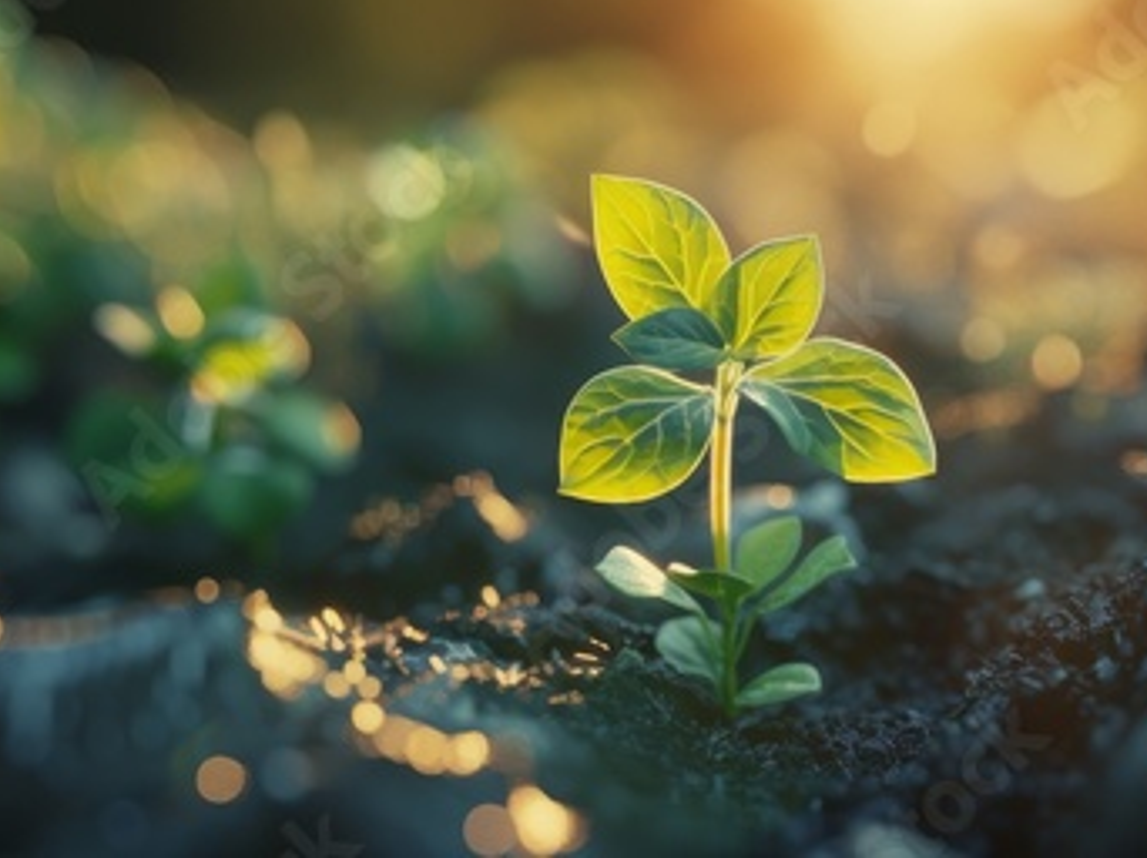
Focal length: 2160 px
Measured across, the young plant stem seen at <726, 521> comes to 0.3 cm.
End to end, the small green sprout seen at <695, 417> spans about 8.4 cm.
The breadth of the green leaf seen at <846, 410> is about 2.1 cm.
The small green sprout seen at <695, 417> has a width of 5.9 cm.
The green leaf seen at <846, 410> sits 36.1 cm from the camera.
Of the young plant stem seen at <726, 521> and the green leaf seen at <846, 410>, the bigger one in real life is the young plant stem.
